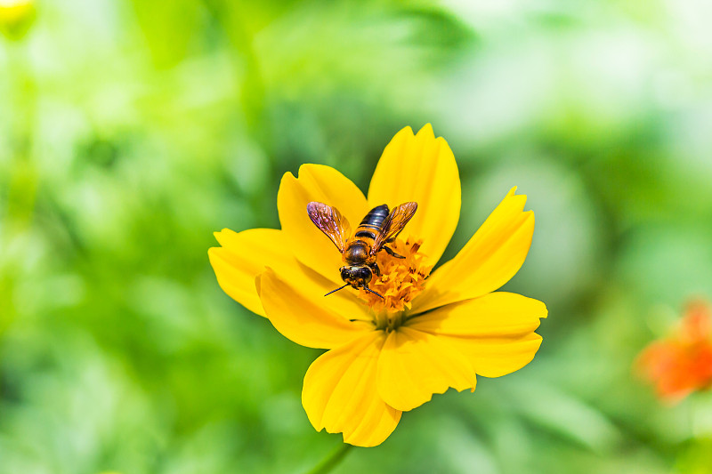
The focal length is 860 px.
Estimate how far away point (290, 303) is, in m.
0.12
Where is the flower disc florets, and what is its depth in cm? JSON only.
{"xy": [397, 280], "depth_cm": 12.6}
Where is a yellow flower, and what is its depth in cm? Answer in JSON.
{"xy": [414, 298], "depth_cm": 12.8}
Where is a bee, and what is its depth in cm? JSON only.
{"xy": [361, 238], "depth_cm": 12.8}
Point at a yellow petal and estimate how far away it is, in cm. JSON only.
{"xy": [420, 186], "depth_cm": 13.0}
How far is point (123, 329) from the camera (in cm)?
19.4
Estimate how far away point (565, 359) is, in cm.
19.2
